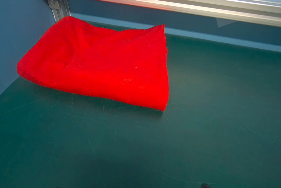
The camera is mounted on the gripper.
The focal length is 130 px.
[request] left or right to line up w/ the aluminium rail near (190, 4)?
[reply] right
